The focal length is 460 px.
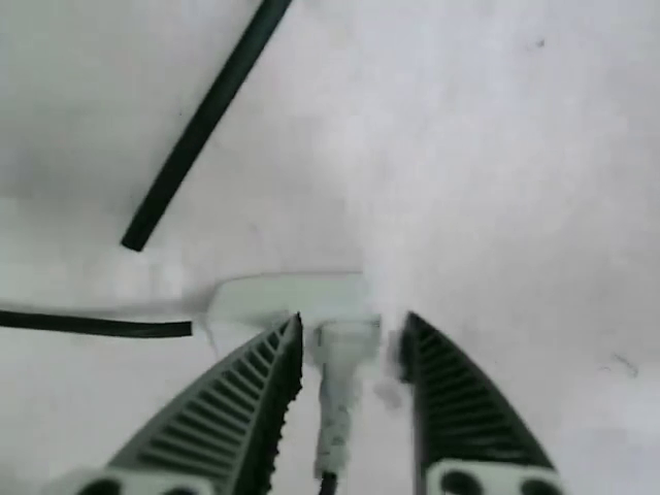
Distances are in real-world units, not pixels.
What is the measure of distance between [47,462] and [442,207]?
0.626 feet

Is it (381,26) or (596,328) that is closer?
(381,26)

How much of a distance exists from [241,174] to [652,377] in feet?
0.498

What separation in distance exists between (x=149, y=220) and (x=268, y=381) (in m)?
0.067

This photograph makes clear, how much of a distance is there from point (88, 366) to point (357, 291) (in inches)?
4.09

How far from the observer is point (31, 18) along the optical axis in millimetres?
119

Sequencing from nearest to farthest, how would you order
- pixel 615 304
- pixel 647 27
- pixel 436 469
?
pixel 436 469 < pixel 647 27 < pixel 615 304

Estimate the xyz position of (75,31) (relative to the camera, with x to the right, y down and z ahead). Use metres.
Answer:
(-0.066, -0.056, 0.120)

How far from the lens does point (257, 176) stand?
0.135 m

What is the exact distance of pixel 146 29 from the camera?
119mm

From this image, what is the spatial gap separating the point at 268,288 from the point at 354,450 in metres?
0.079

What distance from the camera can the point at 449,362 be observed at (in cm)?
10.8

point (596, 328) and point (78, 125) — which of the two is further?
point (596, 328)

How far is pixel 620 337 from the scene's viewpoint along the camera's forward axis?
0.152 meters

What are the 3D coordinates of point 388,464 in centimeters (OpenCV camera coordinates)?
(2.2, 8.4, 18.2)

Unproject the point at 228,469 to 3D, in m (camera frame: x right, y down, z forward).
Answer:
(-0.017, 0.037, 0.077)

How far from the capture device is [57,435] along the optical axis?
187 mm

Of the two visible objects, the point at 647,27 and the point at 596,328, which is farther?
the point at 596,328

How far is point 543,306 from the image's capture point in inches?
5.85

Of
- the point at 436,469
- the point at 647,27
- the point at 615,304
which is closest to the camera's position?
the point at 436,469

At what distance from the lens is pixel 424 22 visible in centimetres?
11.6

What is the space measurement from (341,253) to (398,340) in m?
0.038

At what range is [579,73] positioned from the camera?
0.390 feet
